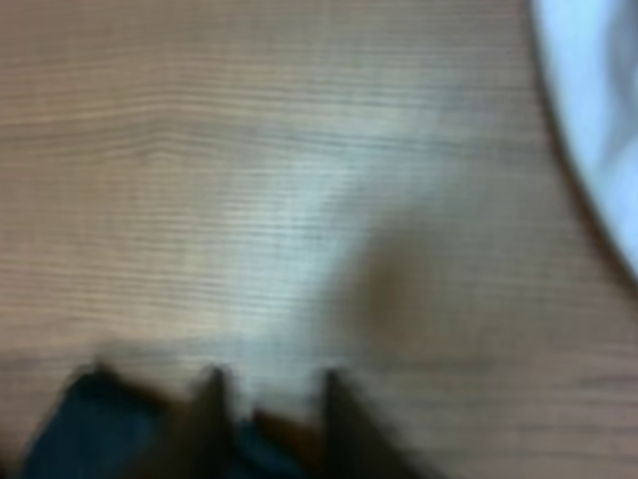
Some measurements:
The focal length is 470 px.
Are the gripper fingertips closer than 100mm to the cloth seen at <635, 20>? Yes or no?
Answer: no
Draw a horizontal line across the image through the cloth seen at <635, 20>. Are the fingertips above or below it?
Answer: below
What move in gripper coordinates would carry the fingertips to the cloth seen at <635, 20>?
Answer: 119mm right, then 68mm up, then 95mm forward
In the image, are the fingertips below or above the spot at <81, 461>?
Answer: above
